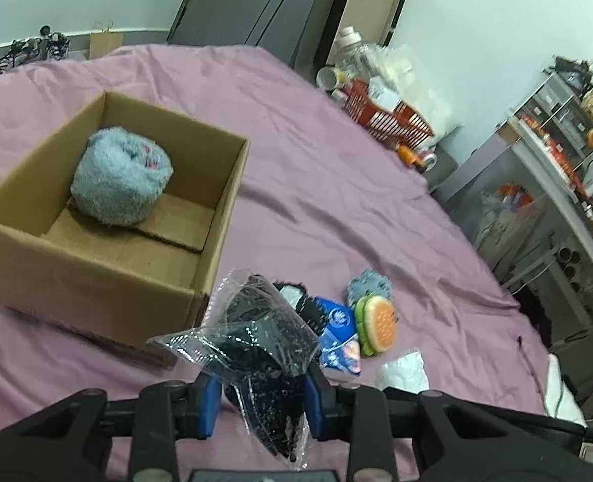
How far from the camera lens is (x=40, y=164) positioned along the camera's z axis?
23.5 centimetres

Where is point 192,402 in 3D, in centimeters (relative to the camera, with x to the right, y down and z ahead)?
(-2.8, 4.4, 9.4)

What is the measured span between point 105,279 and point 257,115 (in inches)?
17.64

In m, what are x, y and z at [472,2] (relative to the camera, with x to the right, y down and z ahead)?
(0.556, -0.748, 0.898)

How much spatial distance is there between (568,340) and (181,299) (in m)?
1.114

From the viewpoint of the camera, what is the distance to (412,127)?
2.561 feet

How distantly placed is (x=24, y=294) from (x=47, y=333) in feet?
0.140

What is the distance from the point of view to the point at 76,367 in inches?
9.04

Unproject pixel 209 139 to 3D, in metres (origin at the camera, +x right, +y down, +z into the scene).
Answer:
(-0.082, -0.100, 0.348)

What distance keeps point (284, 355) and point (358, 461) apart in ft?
0.229

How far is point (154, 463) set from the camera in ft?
0.191

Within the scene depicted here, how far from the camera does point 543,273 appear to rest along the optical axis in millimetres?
1052

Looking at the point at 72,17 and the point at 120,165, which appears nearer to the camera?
the point at 120,165

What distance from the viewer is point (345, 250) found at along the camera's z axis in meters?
0.460

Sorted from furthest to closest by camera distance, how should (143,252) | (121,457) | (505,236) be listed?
(505,236), (143,252), (121,457)

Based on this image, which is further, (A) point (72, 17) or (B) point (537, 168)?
(A) point (72, 17)

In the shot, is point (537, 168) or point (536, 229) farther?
point (536, 229)

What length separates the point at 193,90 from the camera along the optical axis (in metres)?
0.540

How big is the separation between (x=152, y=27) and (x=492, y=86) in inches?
57.75

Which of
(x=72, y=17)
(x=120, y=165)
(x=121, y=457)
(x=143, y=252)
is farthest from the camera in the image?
(x=72, y=17)

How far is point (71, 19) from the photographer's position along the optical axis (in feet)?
3.702

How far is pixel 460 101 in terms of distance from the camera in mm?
1052

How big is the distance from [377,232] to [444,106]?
2.544ft
